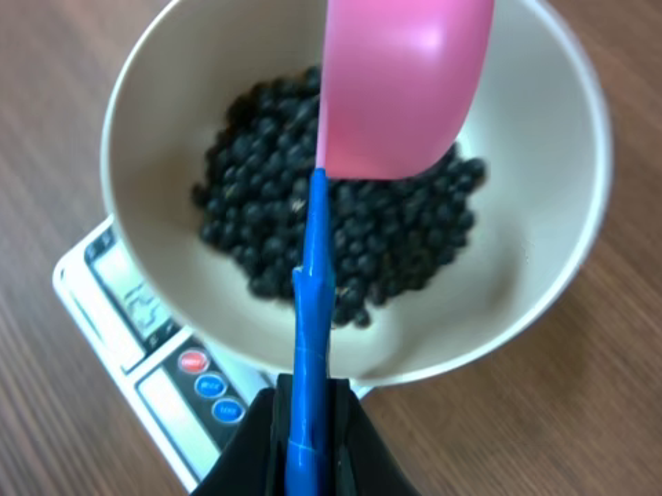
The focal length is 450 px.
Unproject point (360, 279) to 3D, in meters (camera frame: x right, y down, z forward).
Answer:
(0.012, 0.013, 0.193)

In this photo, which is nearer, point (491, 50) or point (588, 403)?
point (491, 50)

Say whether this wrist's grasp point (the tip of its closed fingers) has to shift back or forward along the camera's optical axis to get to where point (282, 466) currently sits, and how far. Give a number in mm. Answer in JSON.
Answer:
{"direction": "back", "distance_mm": 22}

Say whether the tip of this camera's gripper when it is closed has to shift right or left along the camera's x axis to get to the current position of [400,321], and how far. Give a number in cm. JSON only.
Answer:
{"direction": "right", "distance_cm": 3.3}

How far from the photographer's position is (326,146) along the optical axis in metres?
0.120

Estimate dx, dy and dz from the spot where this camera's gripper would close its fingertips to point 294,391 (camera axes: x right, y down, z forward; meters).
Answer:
(-0.002, -0.009, -0.016)

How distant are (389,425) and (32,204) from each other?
0.237 metres

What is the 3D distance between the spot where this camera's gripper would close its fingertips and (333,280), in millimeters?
28

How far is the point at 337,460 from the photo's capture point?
7.1 centimetres

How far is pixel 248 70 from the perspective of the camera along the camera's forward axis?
0.204m

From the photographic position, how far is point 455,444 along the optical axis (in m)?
0.220

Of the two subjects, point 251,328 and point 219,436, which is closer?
point 251,328

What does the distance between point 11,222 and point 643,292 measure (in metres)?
0.351

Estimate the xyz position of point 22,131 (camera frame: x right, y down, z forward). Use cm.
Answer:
(-19.2, -7.2, 26.6)

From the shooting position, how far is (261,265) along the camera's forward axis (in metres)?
0.196

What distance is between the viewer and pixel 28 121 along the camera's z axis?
10.55 inches

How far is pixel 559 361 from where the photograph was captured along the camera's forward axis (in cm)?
22.9

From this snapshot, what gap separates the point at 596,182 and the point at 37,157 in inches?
11.39

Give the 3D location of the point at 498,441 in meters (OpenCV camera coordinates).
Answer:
(0.081, 0.094, 0.220)

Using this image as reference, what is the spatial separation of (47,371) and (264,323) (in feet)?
0.456

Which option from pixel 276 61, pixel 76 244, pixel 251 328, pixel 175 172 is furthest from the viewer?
pixel 76 244

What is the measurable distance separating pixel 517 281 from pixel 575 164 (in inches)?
1.74

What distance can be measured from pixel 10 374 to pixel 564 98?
0.290 metres

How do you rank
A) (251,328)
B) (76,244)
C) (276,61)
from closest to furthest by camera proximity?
(251,328) < (276,61) < (76,244)

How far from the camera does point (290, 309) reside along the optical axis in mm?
194

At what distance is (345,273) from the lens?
193 mm

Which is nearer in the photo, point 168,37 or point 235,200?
point 168,37
